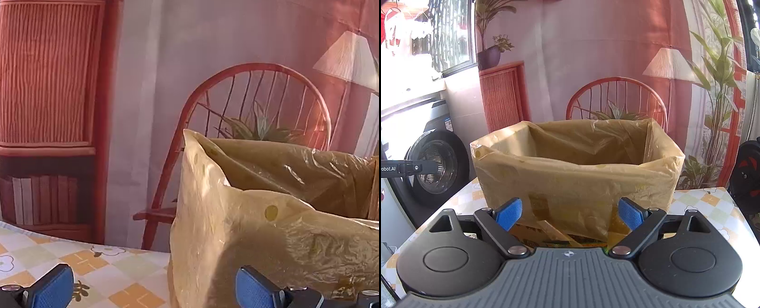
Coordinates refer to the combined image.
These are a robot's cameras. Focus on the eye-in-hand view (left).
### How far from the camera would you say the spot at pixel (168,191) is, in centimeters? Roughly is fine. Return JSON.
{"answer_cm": 71}

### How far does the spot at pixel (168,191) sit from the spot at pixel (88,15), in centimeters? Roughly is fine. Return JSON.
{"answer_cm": 38}

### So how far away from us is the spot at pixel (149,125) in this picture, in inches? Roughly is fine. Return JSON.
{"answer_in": 25}

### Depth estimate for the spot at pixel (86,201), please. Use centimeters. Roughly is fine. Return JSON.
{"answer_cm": 63}

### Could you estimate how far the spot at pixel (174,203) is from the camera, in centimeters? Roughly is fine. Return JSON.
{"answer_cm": 72}

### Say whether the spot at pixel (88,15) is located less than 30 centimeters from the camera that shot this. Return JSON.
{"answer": false}

